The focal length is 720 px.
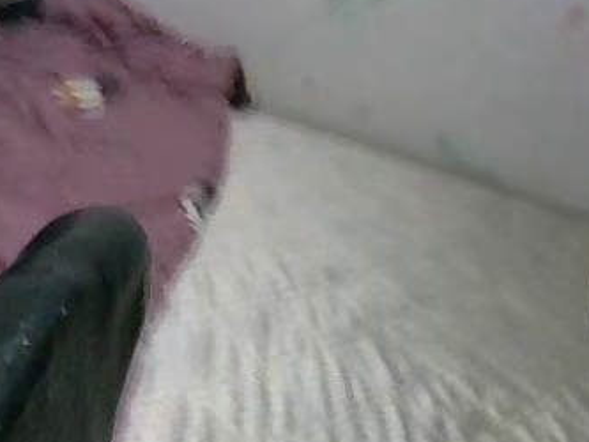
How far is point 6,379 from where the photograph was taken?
6.4 centimetres

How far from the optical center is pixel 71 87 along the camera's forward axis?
1.073 metres

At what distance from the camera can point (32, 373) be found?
0.066 meters

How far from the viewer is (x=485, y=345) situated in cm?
88.4

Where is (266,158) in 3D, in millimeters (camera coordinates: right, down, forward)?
(-46, -103, 1196)

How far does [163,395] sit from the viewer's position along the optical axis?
0.641 meters

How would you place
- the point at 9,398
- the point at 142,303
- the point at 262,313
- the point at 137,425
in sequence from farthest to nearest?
the point at 262,313 > the point at 137,425 > the point at 142,303 > the point at 9,398

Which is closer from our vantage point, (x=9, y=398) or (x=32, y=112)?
(x=9, y=398)

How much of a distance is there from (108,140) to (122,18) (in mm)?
389

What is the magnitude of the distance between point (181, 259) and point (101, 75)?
44.9 centimetres

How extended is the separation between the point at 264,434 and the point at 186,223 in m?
0.324

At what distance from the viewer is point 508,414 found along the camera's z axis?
0.772 meters

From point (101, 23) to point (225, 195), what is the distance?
451 mm

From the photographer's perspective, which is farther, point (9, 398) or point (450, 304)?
point (450, 304)

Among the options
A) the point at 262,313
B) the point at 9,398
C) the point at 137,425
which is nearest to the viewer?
the point at 9,398

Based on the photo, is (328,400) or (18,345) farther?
(328,400)

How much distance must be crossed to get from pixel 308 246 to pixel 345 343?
200mm

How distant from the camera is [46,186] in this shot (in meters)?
0.840

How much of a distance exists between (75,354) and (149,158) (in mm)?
926

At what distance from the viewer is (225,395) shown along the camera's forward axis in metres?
0.665

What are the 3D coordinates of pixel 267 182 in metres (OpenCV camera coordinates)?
(-0.040, -0.057, 1.104)

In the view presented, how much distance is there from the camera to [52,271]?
78 millimetres

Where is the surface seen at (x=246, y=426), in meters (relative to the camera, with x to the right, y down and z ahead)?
(-0.042, 0.181, 0.636)
